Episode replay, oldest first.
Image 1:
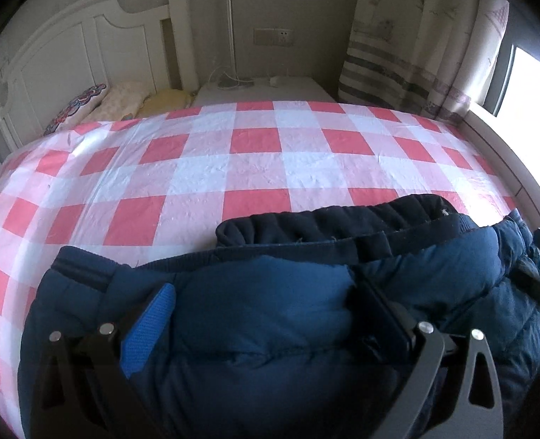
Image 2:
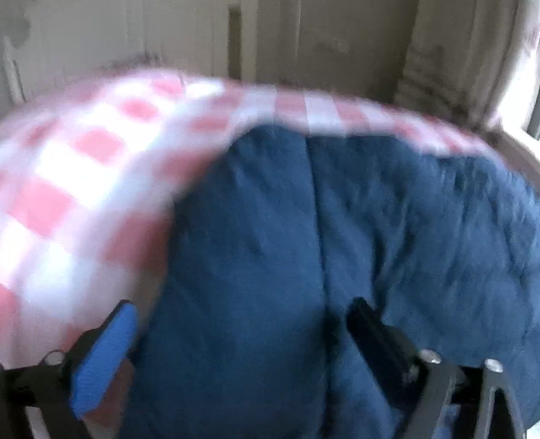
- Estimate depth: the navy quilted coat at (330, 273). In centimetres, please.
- 13.0 centimeters
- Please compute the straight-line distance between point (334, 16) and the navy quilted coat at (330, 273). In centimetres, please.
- 118.2 centimeters
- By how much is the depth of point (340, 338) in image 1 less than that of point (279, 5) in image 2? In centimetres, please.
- 74.1 centimeters
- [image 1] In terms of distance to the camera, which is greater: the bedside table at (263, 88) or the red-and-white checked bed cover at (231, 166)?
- the bedside table
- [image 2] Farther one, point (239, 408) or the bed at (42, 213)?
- the bed at (42, 213)
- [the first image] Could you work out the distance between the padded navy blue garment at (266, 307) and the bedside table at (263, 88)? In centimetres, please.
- 81.2 centimeters
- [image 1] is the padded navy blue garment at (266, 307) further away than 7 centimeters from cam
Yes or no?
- yes
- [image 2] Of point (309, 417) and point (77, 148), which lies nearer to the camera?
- point (309, 417)
